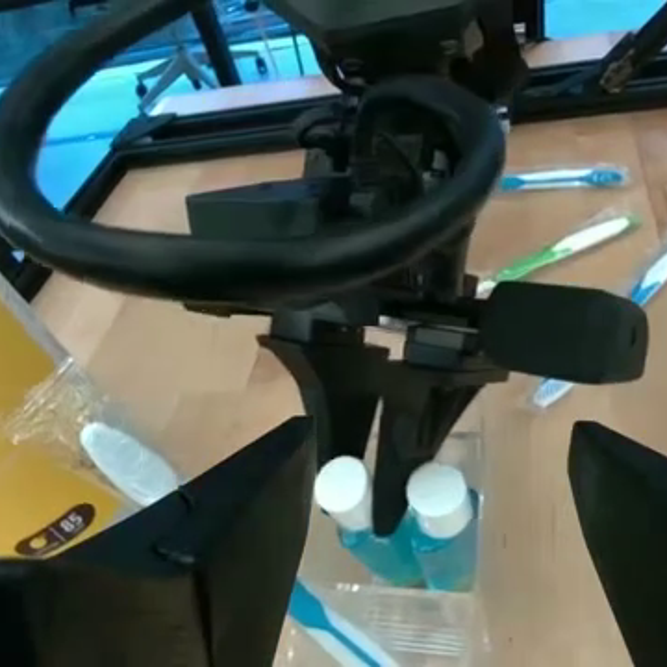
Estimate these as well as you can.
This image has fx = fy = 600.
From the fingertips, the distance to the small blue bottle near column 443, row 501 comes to 119 millimeters.
